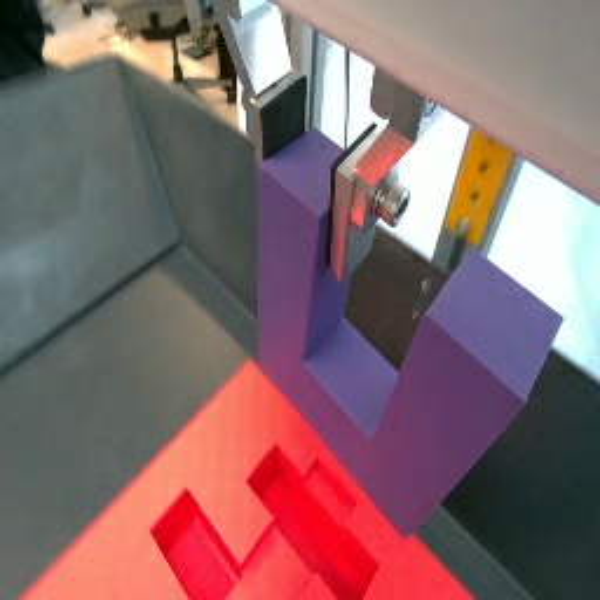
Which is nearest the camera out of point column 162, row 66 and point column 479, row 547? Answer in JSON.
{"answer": "point column 479, row 547"}
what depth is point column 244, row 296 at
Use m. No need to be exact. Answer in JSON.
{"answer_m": 0.45}
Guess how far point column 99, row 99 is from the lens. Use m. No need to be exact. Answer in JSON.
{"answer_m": 0.48}
